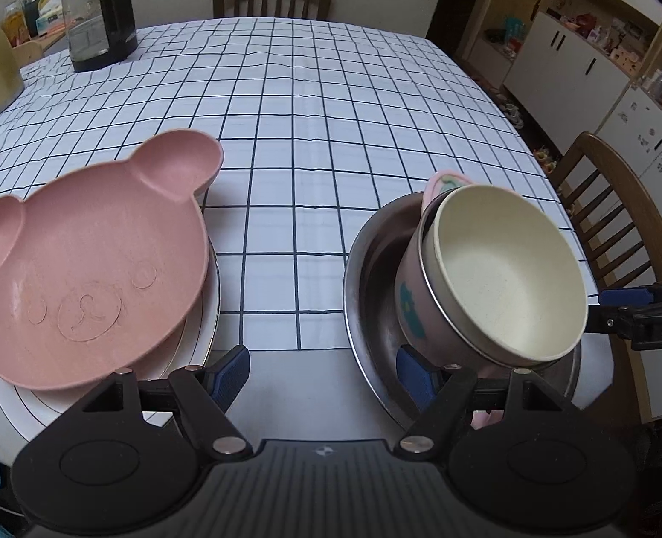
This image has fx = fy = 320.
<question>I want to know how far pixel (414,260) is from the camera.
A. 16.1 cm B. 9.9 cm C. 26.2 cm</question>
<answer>A.</answer>
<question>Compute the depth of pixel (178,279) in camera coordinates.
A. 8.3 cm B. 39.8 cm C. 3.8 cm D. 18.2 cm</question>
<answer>D.</answer>
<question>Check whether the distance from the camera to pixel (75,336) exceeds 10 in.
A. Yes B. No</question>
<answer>B.</answer>
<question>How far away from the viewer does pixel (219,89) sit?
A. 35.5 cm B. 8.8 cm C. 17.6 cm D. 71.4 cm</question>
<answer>A.</answer>
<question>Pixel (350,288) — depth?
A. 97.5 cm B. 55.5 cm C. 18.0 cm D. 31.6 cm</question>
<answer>C.</answer>
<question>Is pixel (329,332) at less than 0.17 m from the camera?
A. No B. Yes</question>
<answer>A.</answer>
